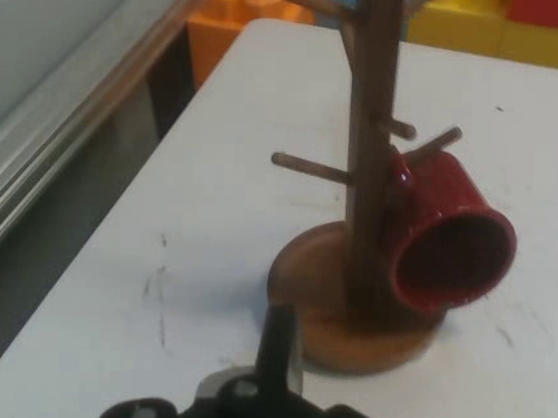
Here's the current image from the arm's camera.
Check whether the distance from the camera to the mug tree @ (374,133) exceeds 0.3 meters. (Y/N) Y
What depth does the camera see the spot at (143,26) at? The depth is 106.4 centimeters.
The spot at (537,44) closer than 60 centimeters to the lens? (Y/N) N
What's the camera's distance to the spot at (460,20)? I'd estimate 121.7 centimeters.
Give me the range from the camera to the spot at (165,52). Maybe 117.3 centimeters.
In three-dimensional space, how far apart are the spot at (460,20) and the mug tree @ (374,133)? Around 77.0 centimeters.
